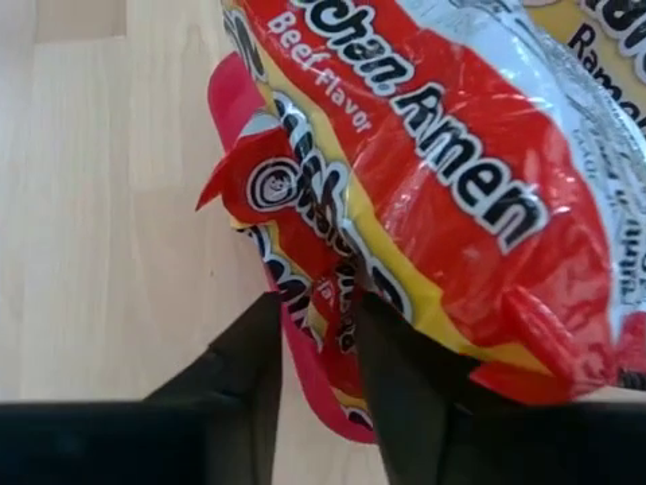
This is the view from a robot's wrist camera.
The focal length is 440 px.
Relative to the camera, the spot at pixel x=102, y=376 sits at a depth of 17.2 centimetres.
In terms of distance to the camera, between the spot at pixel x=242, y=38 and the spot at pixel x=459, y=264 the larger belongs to the spot at pixel x=242, y=38.
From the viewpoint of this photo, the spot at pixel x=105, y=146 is 19.8 centimetres away.
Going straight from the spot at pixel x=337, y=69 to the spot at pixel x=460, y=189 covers 3.1 centimetres.
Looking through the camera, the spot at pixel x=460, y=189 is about 6.7 centimetres away.
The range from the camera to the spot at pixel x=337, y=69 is 7.8 centimetres.
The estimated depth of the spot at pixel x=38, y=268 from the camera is 18.1 centimetres.
